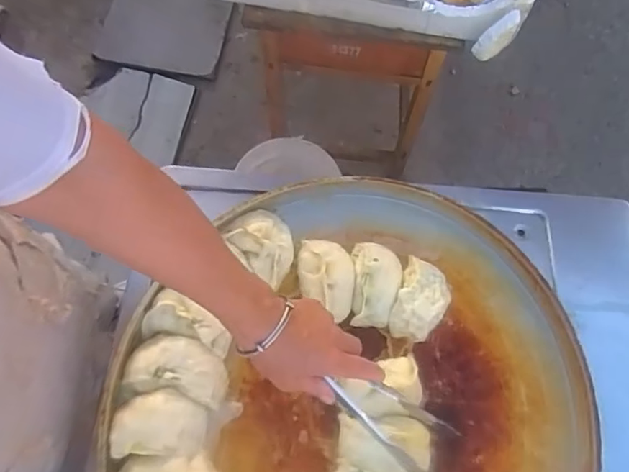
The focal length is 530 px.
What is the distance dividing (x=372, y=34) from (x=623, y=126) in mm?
1154

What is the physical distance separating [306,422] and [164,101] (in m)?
1.268

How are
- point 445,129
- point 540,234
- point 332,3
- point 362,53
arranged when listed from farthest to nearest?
point 445,129
point 362,53
point 332,3
point 540,234

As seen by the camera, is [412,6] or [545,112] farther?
[545,112]

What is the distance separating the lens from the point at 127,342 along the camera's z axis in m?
0.656

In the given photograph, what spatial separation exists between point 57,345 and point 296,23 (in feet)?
2.175

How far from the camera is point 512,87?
5.601 ft

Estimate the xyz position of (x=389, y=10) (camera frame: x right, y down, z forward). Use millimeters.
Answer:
(135, -401, 893)

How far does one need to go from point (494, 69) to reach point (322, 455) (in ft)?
4.848

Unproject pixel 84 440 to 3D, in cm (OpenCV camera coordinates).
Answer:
(-30.7, 27.1, 81.1)

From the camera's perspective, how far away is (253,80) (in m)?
1.765

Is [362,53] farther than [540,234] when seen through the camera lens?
Yes

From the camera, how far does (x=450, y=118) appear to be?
5.568ft

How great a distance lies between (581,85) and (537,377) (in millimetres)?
1405

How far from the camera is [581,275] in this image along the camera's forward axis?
2.547ft

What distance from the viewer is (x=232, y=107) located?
1.683m

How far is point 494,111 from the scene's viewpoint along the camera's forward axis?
1.699m

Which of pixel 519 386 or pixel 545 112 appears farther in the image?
pixel 545 112

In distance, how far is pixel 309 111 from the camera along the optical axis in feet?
5.677

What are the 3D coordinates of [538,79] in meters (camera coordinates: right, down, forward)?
(0.777, -0.540, 1.718)

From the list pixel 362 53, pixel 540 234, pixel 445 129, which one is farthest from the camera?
pixel 445 129

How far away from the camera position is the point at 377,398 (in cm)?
65.9

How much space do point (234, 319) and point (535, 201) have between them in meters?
0.540
